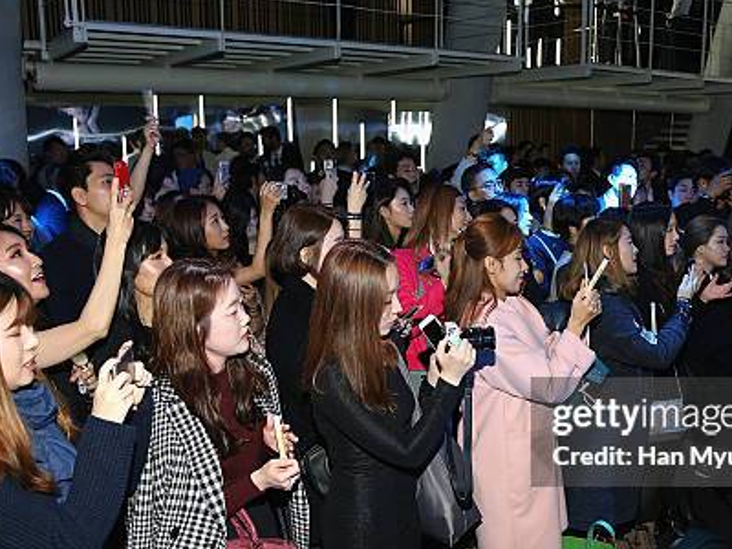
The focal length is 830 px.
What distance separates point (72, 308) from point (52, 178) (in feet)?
12.4

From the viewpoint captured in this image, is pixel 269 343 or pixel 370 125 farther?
pixel 370 125

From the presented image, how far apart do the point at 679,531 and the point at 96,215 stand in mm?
3554

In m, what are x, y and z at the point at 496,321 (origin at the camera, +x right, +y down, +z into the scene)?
(0.50, 0.18, 3.17)

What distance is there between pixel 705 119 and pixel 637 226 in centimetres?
1254

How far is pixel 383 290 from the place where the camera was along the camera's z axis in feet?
8.62

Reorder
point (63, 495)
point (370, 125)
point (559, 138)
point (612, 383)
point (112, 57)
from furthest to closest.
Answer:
point (559, 138) → point (370, 125) → point (112, 57) → point (612, 383) → point (63, 495)

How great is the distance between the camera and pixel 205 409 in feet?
8.22

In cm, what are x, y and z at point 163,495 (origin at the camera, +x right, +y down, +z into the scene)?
(-58, 63, 241)

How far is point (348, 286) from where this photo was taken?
8.64 ft

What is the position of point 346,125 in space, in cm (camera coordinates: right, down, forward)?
(-28, -226, 1278)

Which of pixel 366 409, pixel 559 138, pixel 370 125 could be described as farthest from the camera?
pixel 559 138

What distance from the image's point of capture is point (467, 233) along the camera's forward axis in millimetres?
3286

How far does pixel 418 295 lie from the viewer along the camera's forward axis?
14.0 feet

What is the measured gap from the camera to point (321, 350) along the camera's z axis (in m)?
2.69

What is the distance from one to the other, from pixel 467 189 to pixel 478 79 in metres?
5.08

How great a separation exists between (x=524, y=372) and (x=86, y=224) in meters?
2.34

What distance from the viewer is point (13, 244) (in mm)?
3007

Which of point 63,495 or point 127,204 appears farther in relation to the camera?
point 127,204

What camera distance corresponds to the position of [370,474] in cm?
263

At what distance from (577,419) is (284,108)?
9.22 meters

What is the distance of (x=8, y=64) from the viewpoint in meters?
8.02

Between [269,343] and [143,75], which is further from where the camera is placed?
[143,75]
